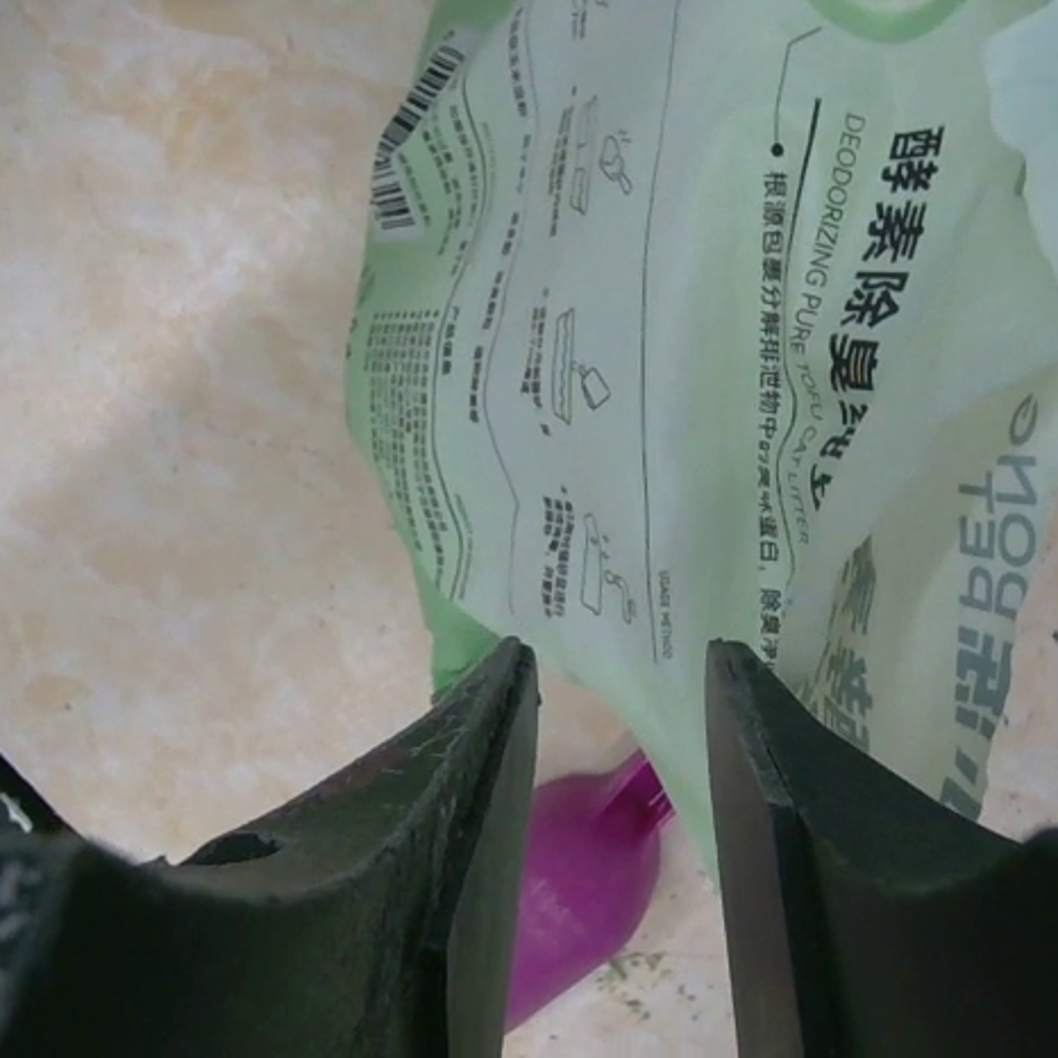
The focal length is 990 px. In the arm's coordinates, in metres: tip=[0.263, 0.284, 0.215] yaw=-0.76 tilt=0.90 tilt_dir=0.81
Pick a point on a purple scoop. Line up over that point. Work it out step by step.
Purple scoop: pixel (600, 813)
Where the gripper would land: (632, 624)
Gap right in the image ≈ -0.012 m
Gap up in the image ≈ -0.071 m
Image right, in the arm's axes = (cos(yaw), sin(yaw)) = (cos(-0.76), sin(-0.76)) = (0.725, -0.689)
Image up, in the arm's axes = (-sin(yaw), cos(yaw)) = (0.689, 0.725)
Move = gap right × image right + gap up × image up = -0.012 × (0.725, -0.689) + (-0.071) × (0.689, 0.725) = (-0.058, -0.043) m
Goal = tip + move = (0.263, 0.284) + (-0.058, -0.043) = (0.205, 0.241) m
Length of the move = √((-0.058)² + (-0.043)²) = 0.072 m
Lined up before moving (within 0.02 m)? 0.072 ≥ 0.02, so no
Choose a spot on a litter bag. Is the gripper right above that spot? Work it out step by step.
Litter bag: pixel (761, 332)
Where the gripper would land: (632, 624)
Gap right in the image ≈ 0.025 m
Gap up in the image ≈ 0.058 m
Image right, in the arm's axes = (cos(yaw), sin(yaw)) = (cos(-0.76), sin(-0.76)) = (0.725, -0.689)
Image up, in the arm's axes = (-sin(yaw), cos(yaw)) = (0.689, 0.725)
Move = gap right × image right + gap up × image up = 0.025 × (0.725, -0.689) + 0.058 × (0.689, 0.725) = (0.058, 0.025) m
Goal = tip + move = (0.263, 0.284) + (0.058, 0.025) = (0.321, 0.309) m
Length of the move = √(0.058² + 0.025²) = 0.063 m
Lined up (within 0.02 m)? 0.063 ≥ 0.02, so no
